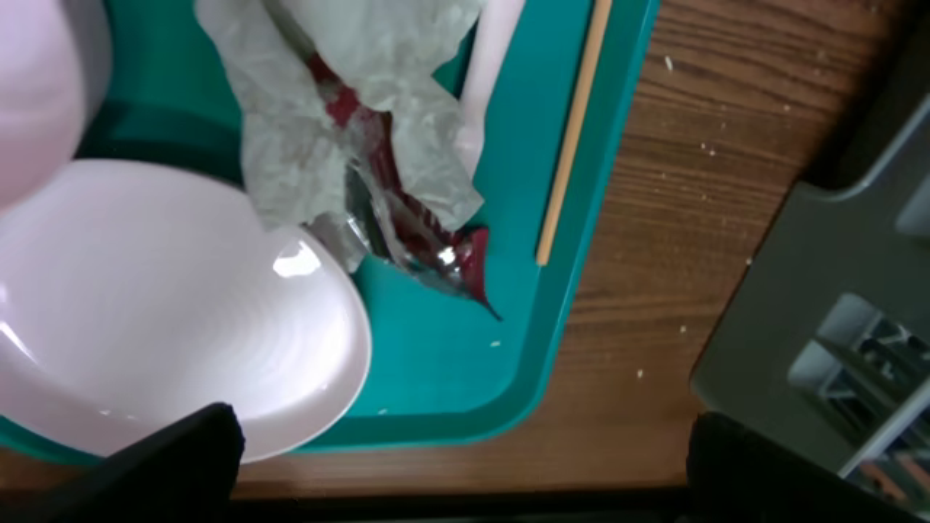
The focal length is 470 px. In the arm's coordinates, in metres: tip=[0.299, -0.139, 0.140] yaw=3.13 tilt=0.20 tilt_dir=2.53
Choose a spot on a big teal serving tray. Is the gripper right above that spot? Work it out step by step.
Big teal serving tray: pixel (459, 365)
Where the gripper would land: (423, 222)
Error right in the image ≈ 0.020 m
Error up in the image ≈ -0.126 m
Image right, in the arm's axes = (cos(yaw), sin(yaw)) = (cos(3.13), sin(3.13)) = (-1.000, 0.012)
Image up, in the arm's axes = (-sin(yaw), cos(yaw)) = (-0.012, -1.000)
Move = error right × image right + error up × image up = 0.020 × (-1.000, 0.012) + (-0.126) × (-0.012, -1.000) = (-0.018, 0.126) m
New position = tip + move = (0.299, -0.139) + (-0.018, 0.126) = (0.281, -0.013) m
Distance to move = √((-0.018)² + 0.126²) = 0.127 m
Lined up (within 0.02 m)? 0.127 ≥ 0.02, so no
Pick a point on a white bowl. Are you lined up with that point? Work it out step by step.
White bowl: pixel (176, 310)
Where the gripper would land: (423, 222)
Error right in the image ≈ -0.121 m
Error up in the image ≈ -0.065 m
Image right, in the arm's axes = (cos(yaw), sin(yaw)) = (cos(3.13), sin(3.13)) = (-1.000, 0.012)
Image up, in the arm's axes = (-sin(yaw), cos(yaw)) = (-0.012, -1.000)
Move = error right × image right + error up × image up = -0.121 × (-1.000, 0.012) + (-0.065) × (-0.012, -1.000) = (0.122, 0.064) m
New position = tip + move = (0.299, -0.139) + (0.122, 0.064) = (0.421, -0.075) m
Distance to move = √(0.122² + 0.064²) = 0.138 m
Lined up (within 0.02 m)? 0.138 ≥ 0.02, so no
